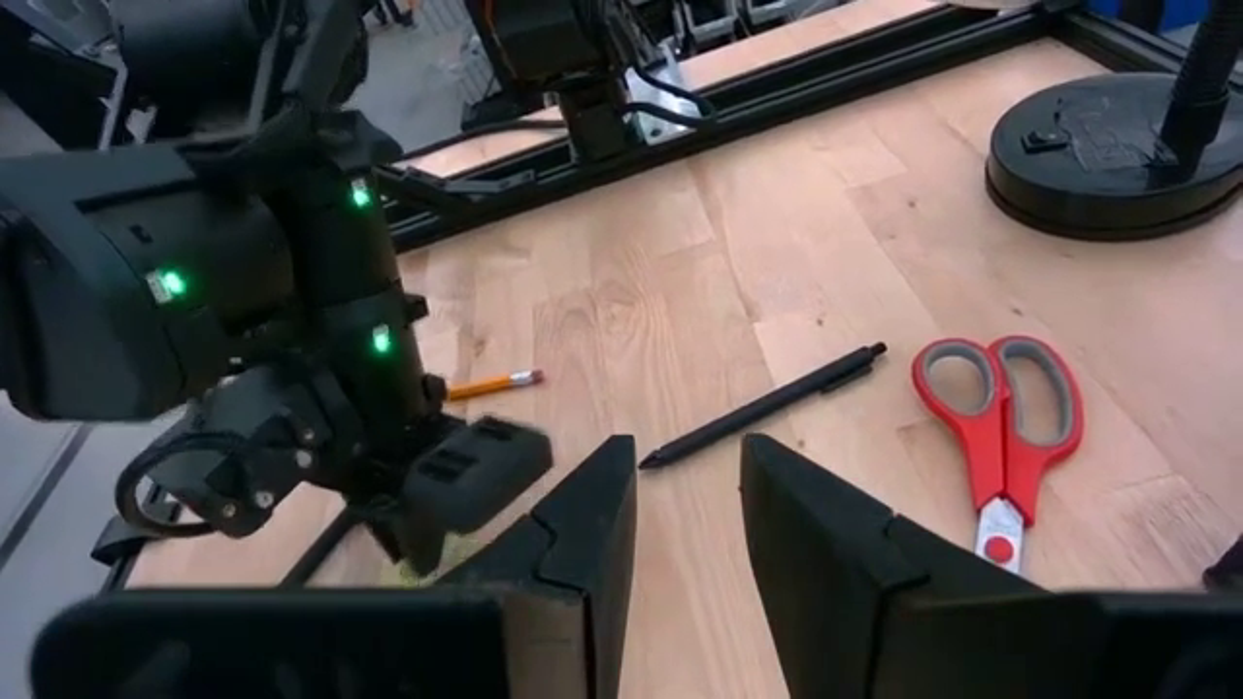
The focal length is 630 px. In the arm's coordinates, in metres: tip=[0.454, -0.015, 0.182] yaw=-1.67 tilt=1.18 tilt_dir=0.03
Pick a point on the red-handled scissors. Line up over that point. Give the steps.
Red-handled scissors: at (1010, 437)
Where the gripper would land: below the image
Gap right in the image ≈ 0.113 m
Gap up in the image ≈ 0.107 m
Image right, in the arm's axes = (cos(yaw), sin(yaw)) = (cos(-1.67), sin(-1.67)) = (-0.099, -0.995)
Image up, in the arm's axes = (-sin(yaw), cos(yaw)) = (0.995, -0.099)
Move = gap right · image right + gap up · image up = 0.113 · (-0.099, -0.995) + 0.107 · (0.995, -0.099) = (0.095, -0.123) m
Goal = tip + move = (0.454, -0.015) + (0.095, -0.123) = (0.549, -0.138) m
Distance to move = √(0.095² + (-0.123)²) = 0.155 m
Already lined up (within 0.02 m)? 0.155 ≥ 0.02, so no
